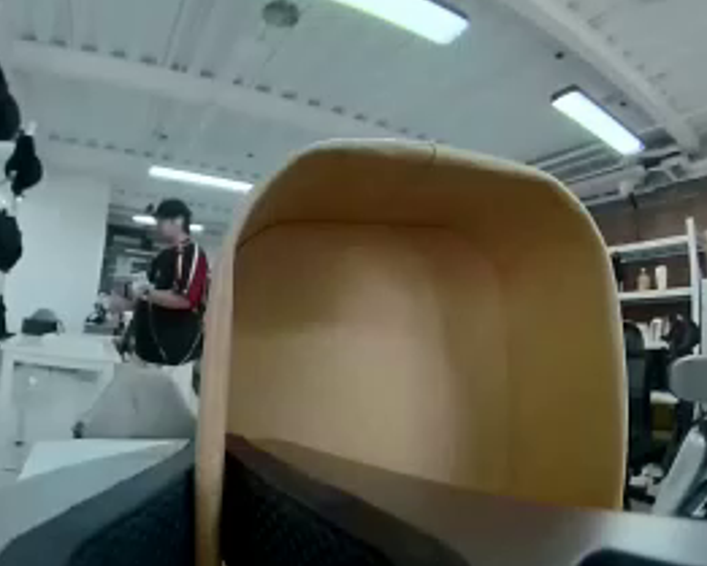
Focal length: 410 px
* **viewer distance to the spot at (413, 50):** 2.60 m.
* **the spot at (226, 155)–the spot at (28, 104) distance:** 2.17 m.
* **the spot at (36, 77) camera depth:** 2.35 m.
* **the spot at (28, 104) depth from viewpoint:** 2.72 m.
* **measured depth of the spot at (407, 77):** 2.92 m.
* **farther from viewpoint the spot at (163, 169) vs the spot at (226, 155):** The spot at (226, 155).
